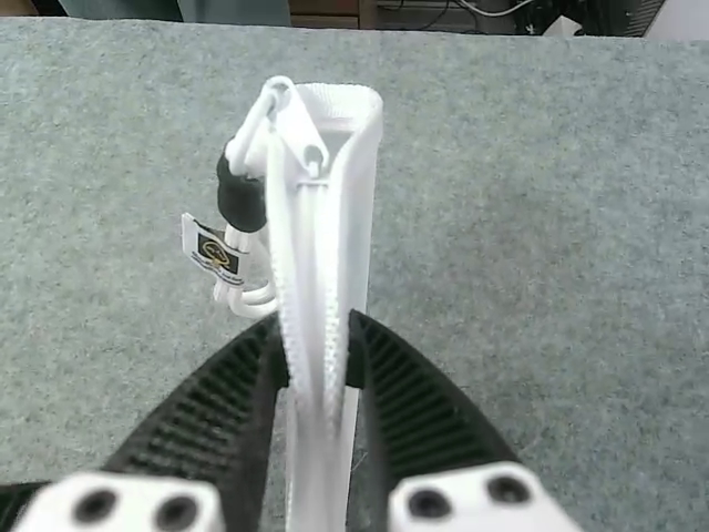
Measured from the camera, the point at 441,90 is 39.9 centimetres away.
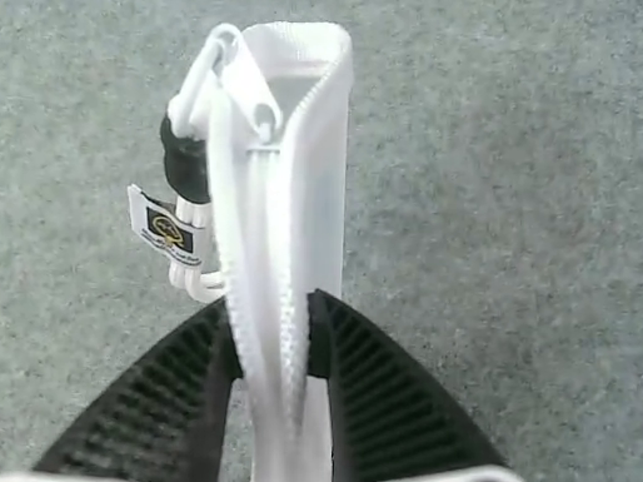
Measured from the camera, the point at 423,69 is 33.6 centimetres away.
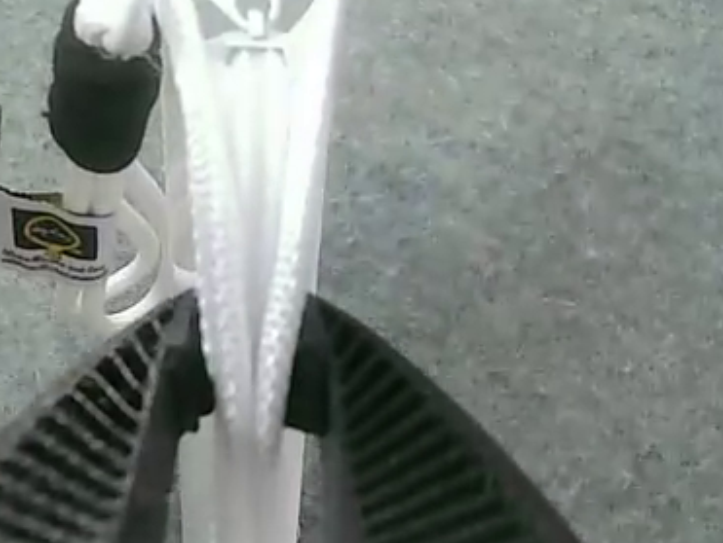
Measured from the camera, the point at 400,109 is 33.7 centimetres away.
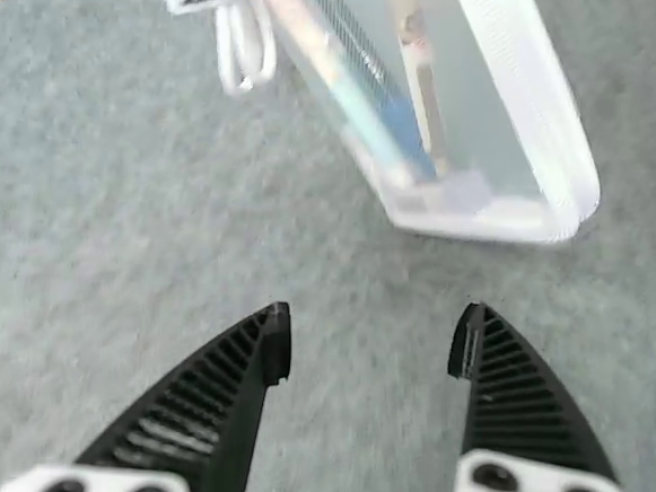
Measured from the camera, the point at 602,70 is 29.6 centimetres away.
